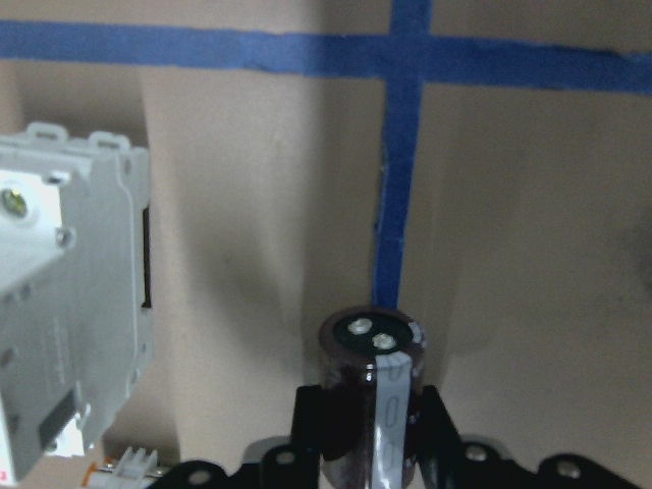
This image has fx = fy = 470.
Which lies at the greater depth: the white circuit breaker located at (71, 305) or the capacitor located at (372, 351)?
It would be the capacitor.

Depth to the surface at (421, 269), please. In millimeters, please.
The depth is 143 mm.

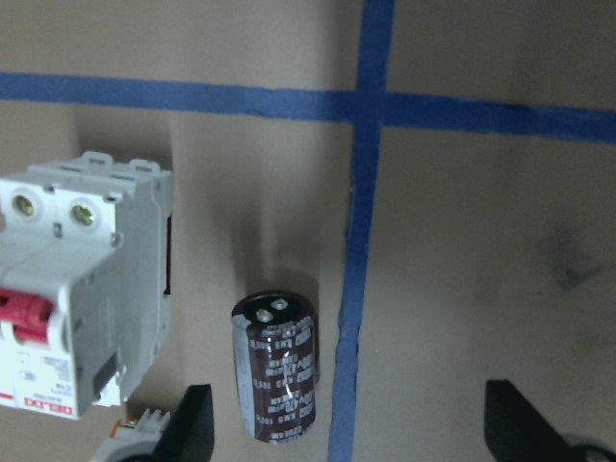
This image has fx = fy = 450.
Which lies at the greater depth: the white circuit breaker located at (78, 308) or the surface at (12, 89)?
It would be the surface at (12, 89).

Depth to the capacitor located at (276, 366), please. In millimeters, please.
The depth is 158 mm.

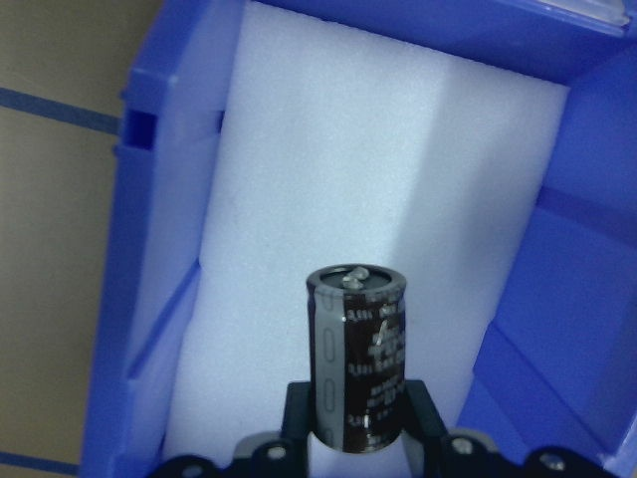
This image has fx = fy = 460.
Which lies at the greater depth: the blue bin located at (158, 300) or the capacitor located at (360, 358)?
It would be the blue bin.

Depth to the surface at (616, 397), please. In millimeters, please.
The depth is 204 mm.

